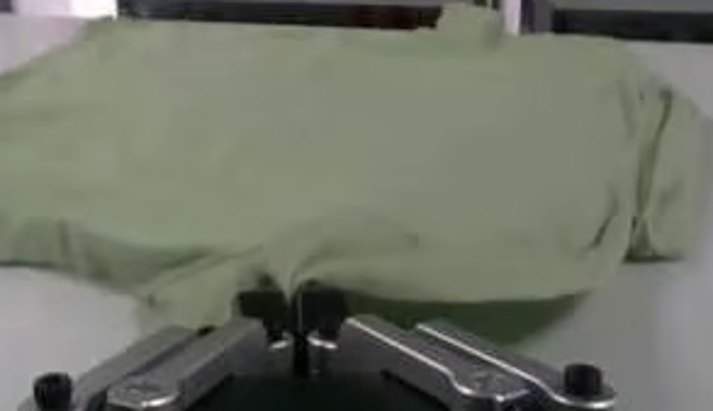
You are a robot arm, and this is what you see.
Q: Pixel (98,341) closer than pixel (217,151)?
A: Yes
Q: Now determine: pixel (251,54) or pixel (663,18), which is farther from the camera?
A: The more distant is pixel (663,18).
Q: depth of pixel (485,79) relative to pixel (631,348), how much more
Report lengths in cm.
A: Depth difference is 26.0 cm.
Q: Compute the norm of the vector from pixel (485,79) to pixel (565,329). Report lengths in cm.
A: Straight line: 29.0 cm.
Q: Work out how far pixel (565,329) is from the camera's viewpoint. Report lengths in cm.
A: Somewhere near 37.5 cm.
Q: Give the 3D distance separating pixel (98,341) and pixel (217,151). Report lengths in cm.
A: Somewhere around 19.6 cm.
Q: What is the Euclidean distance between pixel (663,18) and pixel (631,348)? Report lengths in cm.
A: Roughly 113.9 cm in a straight line.
